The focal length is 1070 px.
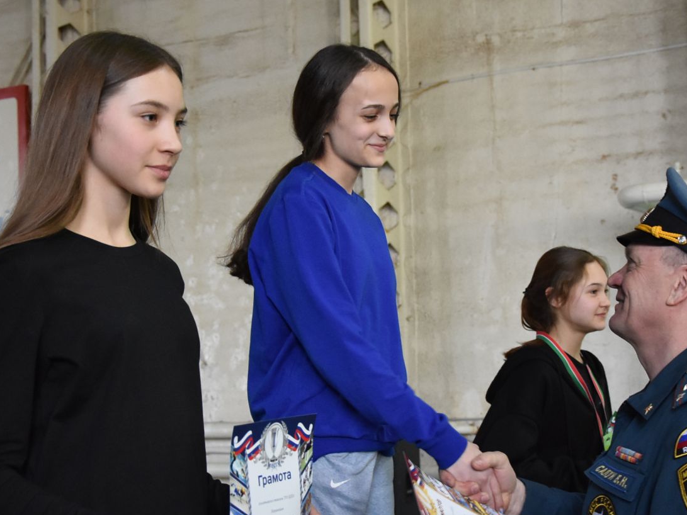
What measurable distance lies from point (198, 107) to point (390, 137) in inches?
183

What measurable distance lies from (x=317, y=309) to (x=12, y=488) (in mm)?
865

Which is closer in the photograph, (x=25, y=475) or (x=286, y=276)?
(x=25, y=475)

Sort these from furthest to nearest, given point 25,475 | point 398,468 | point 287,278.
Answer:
point 398,468
point 287,278
point 25,475

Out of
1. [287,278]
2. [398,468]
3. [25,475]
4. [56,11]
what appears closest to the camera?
[25,475]

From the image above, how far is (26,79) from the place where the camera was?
299 inches

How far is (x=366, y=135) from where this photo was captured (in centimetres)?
234

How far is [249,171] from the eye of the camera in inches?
264

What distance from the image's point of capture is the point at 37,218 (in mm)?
1520

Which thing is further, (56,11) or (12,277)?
(56,11)

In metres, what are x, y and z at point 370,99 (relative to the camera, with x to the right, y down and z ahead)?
(0.06, -0.35, 2.34)

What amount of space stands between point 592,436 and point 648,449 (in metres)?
1.41

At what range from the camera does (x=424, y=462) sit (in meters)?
6.09

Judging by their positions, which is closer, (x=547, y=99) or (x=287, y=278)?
(x=287, y=278)

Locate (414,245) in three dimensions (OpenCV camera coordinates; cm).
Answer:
(42, -7, 625)

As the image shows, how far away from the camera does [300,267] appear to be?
215 centimetres

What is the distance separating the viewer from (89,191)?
5.24ft

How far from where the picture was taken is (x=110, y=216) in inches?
63.8

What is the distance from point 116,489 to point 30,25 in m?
6.73

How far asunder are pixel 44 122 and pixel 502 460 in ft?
3.87

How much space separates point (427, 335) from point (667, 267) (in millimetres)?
4232

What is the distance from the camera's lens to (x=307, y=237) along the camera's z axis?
2.18m

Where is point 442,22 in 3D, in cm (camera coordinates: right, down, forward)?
(57, -135, 619)
